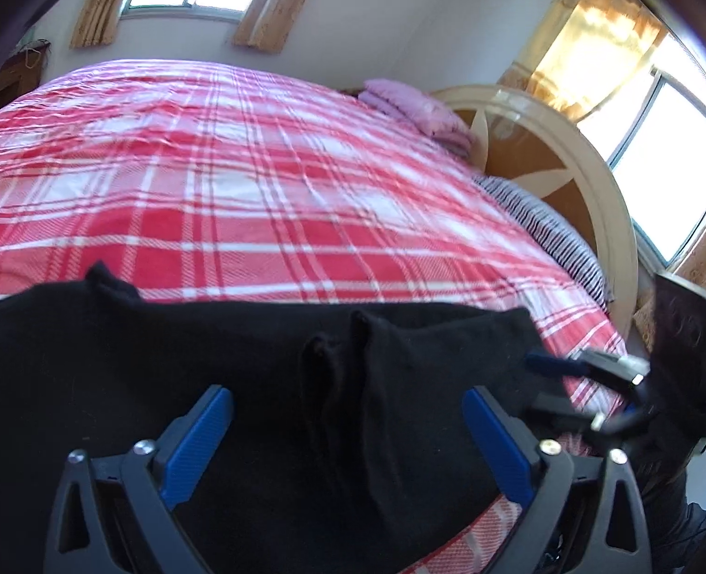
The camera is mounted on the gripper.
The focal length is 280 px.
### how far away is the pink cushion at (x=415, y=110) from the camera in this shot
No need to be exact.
About 106cm.

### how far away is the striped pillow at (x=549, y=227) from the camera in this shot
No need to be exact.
About 73cm.

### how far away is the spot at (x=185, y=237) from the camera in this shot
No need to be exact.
About 16cm.

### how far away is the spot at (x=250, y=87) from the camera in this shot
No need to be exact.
About 58cm.

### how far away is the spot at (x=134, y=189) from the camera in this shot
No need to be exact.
About 16cm.

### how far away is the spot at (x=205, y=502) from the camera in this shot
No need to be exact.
About 7cm.

